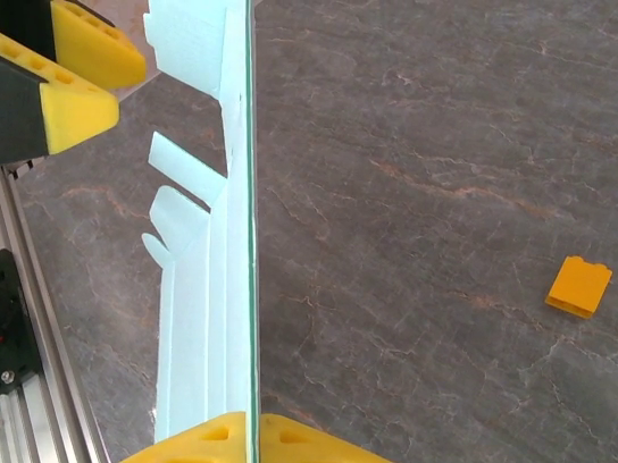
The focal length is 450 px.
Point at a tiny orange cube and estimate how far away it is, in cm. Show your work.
Location: (581, 283)
Edge pixels: (567, 311), (590, 263)
Apparent size = sqrt((590 - 567)^2 + (311 - 263)^2) = 53 px
Actual size: about 4.2 cm
Distance from the camera = focal length * actual size / apparent size = 450 * 4.2 / 53 = 35.7 cm
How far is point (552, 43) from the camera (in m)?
0.464
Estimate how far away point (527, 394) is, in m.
0.333
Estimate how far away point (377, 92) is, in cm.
51.1
